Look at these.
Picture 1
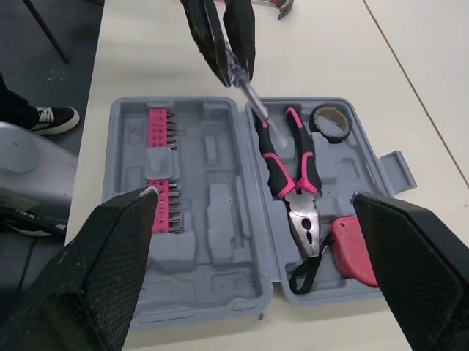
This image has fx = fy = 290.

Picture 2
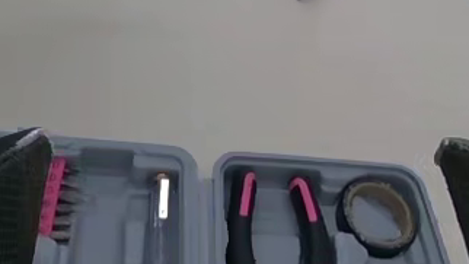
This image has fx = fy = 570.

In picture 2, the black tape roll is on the right.
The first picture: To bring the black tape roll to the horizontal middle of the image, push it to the left.
